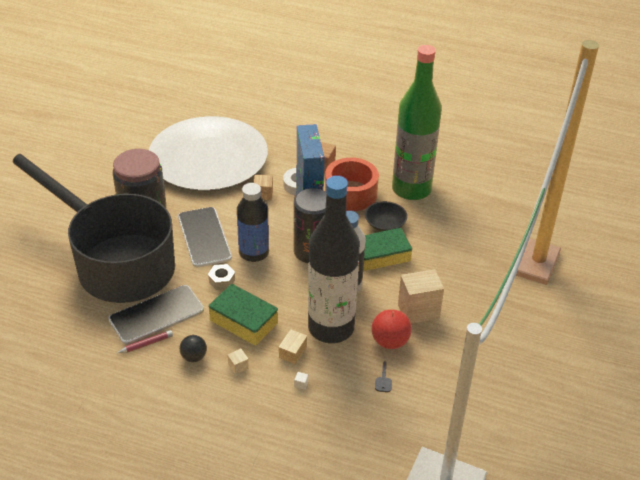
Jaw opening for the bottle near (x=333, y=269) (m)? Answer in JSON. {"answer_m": 0.07}
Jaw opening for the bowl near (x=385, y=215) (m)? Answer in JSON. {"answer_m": 0.07}
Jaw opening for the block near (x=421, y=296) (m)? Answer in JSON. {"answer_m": 0.08}
